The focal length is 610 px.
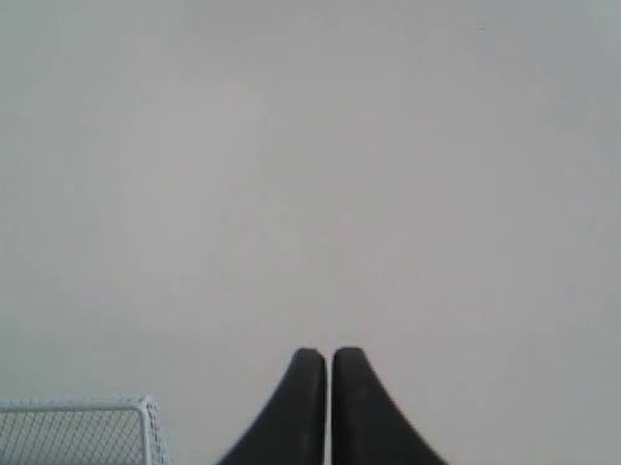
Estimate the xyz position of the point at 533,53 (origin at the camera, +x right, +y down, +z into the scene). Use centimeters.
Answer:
(22.8, -18.3, 61.5)

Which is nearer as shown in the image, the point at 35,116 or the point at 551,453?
the point at 35,116

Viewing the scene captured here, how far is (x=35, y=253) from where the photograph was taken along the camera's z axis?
0.67 meters

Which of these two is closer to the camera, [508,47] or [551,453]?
[508,47]

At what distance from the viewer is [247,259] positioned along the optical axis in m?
0.67

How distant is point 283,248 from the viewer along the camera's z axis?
663 mm

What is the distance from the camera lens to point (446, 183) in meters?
0.64

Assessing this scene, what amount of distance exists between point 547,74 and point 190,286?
0.44 m

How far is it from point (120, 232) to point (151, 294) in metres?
0.07

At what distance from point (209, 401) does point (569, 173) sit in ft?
1.54

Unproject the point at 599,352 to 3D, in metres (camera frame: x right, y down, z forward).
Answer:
(0.323, 0.134, 0.673)

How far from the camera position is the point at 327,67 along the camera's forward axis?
62.5 centimetres

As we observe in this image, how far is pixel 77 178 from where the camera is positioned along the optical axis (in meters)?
0.66

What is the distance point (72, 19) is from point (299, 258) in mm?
335

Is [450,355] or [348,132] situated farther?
[450,355]

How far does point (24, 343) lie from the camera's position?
69.4 cm

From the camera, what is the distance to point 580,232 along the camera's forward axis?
0.65 metres

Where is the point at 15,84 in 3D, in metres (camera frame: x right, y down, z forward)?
(-0.301, -0.152, 0.641)

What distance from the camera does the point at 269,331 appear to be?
0.68 m

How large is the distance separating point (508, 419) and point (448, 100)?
1.206 feet

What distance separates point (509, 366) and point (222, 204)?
367mm
